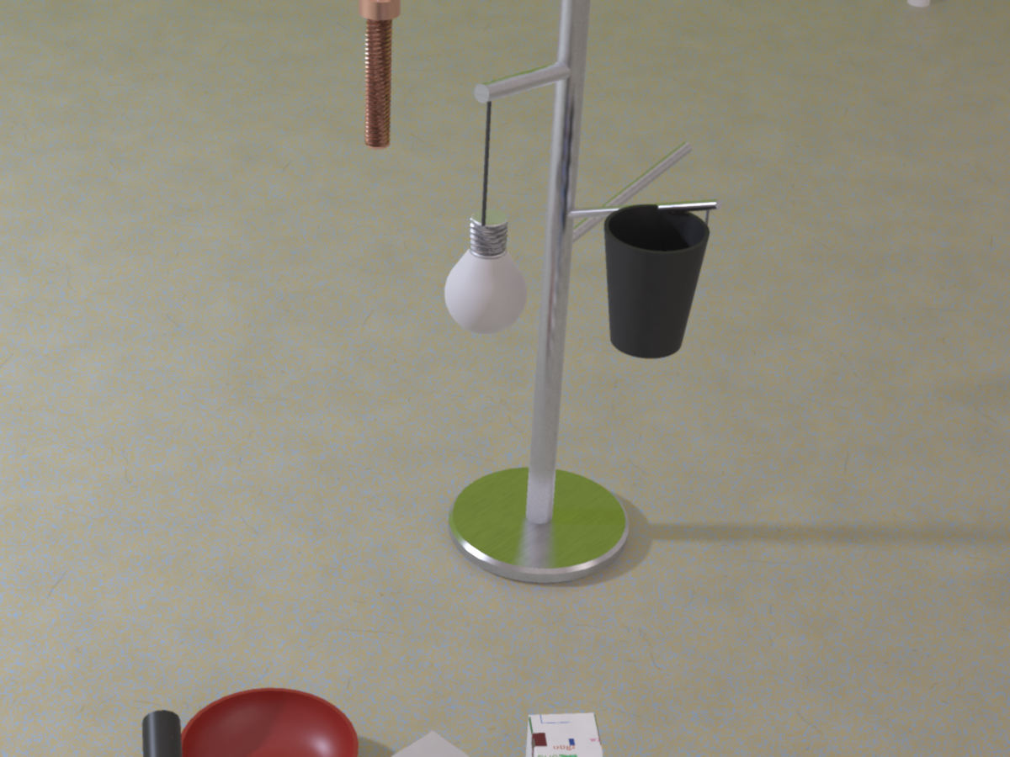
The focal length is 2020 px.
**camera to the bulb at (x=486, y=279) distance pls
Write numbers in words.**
One hundred thirty-seven centimetres

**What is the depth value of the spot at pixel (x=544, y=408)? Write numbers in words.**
One hundred fifty centimetres

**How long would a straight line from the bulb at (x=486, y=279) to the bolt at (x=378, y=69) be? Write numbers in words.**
Twenty-two centimetres

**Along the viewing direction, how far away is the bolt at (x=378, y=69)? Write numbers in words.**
One hundred fifty centimetres

